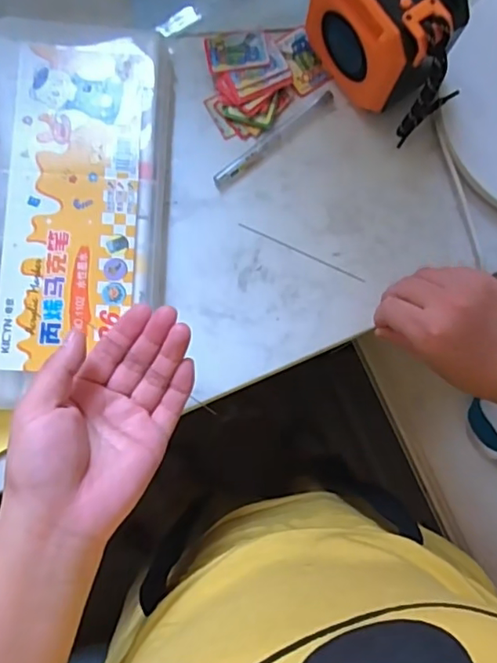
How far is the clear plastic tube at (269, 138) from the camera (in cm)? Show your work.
Edge pixels: (214, 184), (332, 91)
True span ≈ 12.0 cm
Apparent span = √((332 − 214)² + (184 − 91)²) = 150 px
Focal length ≈ 550 px
Distance from the camera = focal length × true span / apparent span = 550 × 12.0 / 150 = 44.0 cm
